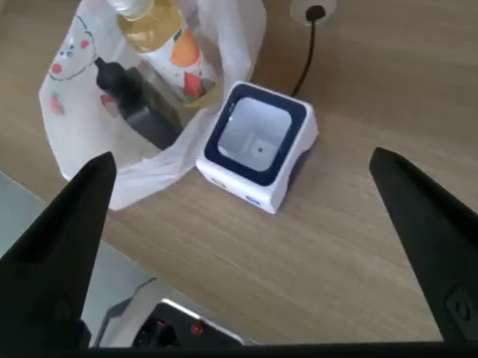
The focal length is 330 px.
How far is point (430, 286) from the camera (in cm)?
9.2
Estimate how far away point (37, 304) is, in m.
0.07
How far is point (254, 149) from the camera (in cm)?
32.7
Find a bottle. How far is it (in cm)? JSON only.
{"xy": [151, 24], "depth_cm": 31.6}
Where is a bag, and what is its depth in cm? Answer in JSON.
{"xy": [88, 129], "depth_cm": 41.8}
